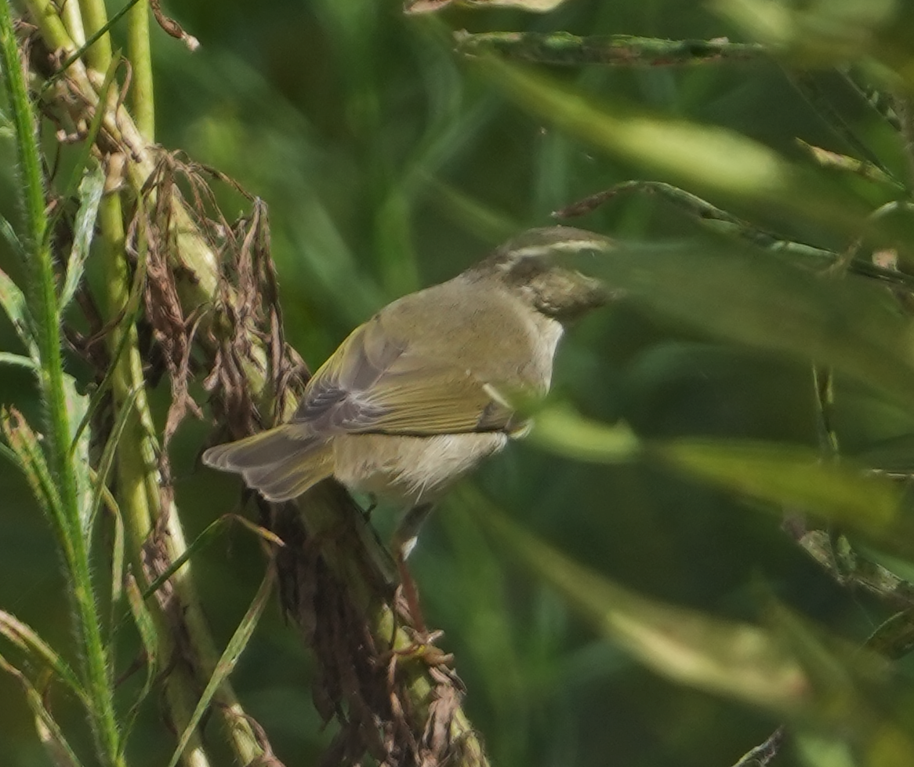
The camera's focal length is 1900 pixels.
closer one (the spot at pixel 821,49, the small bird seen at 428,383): The spot at pixel 821,49
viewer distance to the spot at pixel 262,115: 468 millimetres
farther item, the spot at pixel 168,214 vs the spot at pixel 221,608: The spot at pixel 221,608
